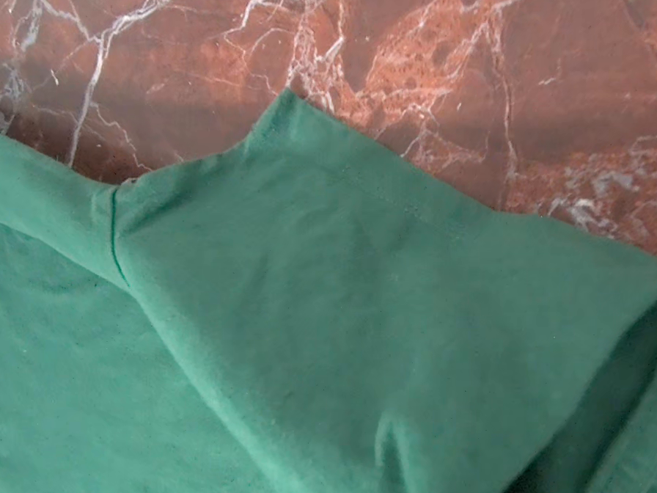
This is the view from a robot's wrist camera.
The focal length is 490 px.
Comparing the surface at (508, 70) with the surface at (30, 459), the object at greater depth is the surface at (30, 459).
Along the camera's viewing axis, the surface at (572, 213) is 17 cm out.
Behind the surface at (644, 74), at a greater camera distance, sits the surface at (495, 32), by 3 cm.
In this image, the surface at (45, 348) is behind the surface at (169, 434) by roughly 7 cm.
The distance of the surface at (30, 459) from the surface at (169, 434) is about 15 cm.
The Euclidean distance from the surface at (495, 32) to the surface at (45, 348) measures 34 cm.
